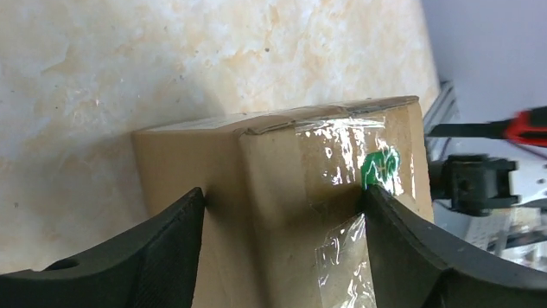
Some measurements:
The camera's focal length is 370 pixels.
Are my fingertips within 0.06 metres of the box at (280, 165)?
yes

